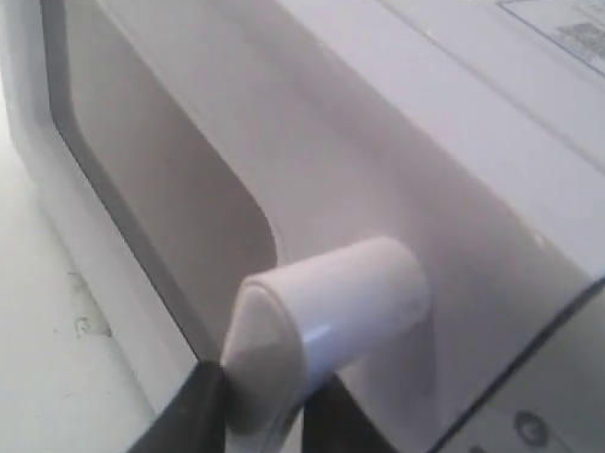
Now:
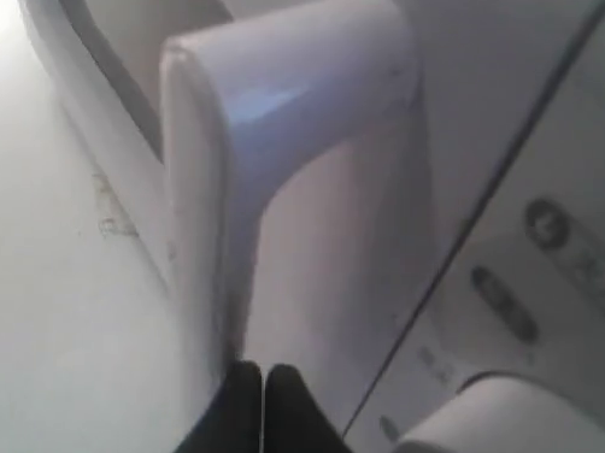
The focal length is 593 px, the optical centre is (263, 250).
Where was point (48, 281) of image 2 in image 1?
[3, 357]
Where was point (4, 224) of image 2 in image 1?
out of view
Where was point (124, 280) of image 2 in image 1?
[80, 358]
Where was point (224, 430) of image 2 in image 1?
on the gripper
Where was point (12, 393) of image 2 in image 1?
out of view
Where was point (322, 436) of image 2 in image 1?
on the gripper
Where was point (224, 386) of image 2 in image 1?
on the gripper
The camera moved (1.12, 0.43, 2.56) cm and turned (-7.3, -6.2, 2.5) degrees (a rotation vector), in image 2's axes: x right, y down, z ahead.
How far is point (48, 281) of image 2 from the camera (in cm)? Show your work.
Same point in image 1: (3, 357)
Lens distortion: small
Without the rotation = (3, 357) rotated by (7.3, 6.2, -2.5) degrees = (83, 287)
Disparity in x = 83 − 48 = 35 px
Pixels from centre = 83 − 263 = -180 px
Depth = (focal length × move right − pixels from centre × move ahead) ÷ disparity = (593 × 1.12 − (-180) × 2.56) ÷ 35 = (664.16 − (-460.8)) ÷ 35 = 1124.96 ÷ 35 = 32.1 cm
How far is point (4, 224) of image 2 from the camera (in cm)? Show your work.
Same point in image 1: out of view, so can't triangulate
Estimated depth ≈ 32.8 cm
